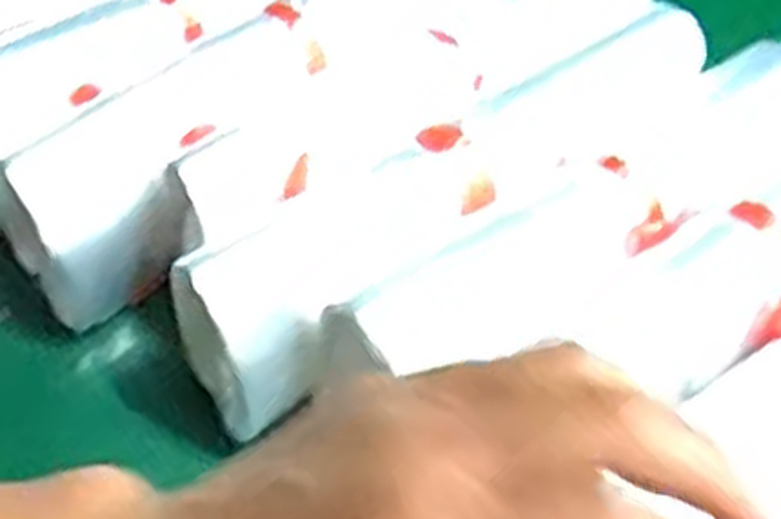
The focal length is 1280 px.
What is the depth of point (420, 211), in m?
0.404
